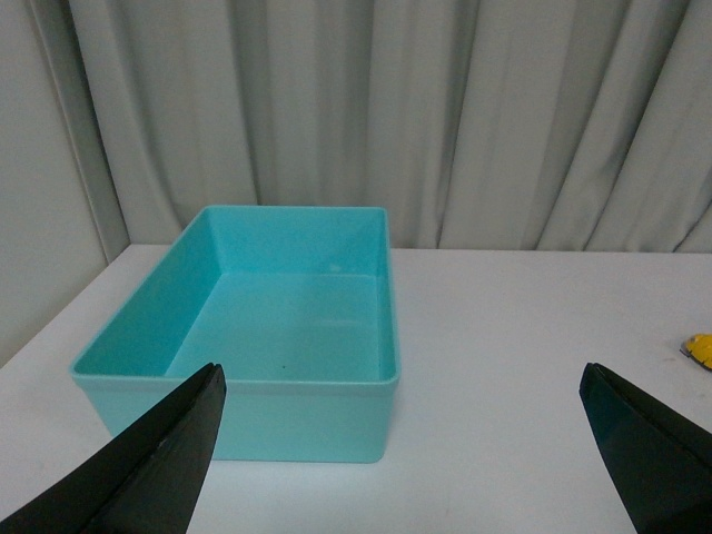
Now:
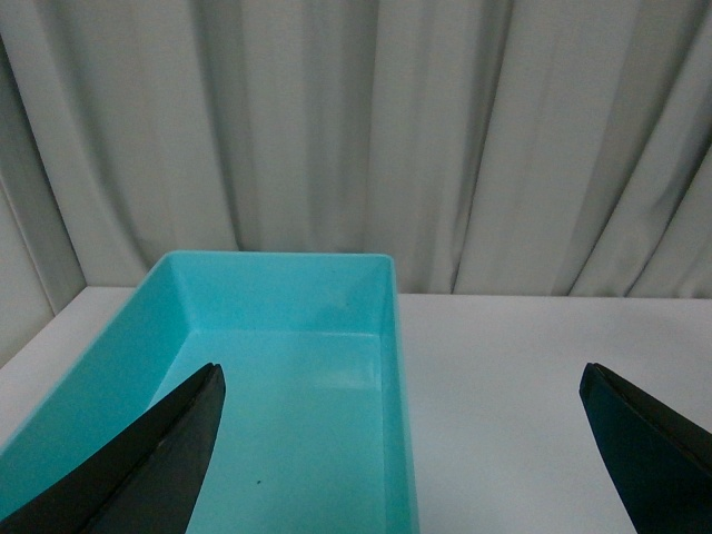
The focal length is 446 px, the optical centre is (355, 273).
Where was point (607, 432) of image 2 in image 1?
on the gripper
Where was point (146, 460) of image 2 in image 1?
on the gripper
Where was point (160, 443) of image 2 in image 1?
on the gripper
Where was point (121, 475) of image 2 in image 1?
on the gripper
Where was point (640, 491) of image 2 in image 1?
on the gripper
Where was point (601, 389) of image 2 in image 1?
on the gripper
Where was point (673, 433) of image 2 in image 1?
on the gripper
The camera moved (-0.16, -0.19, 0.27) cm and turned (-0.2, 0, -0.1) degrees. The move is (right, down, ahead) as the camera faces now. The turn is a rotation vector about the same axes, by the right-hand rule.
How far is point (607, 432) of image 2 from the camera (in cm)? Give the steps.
In image 1: it moves with the camera, so can't triangulate
Depth ≈ 9.1 cm
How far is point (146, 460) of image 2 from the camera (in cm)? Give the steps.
In image 1: it moves with the camera, so can't triangulate
Depth ≈ 6.9 cm
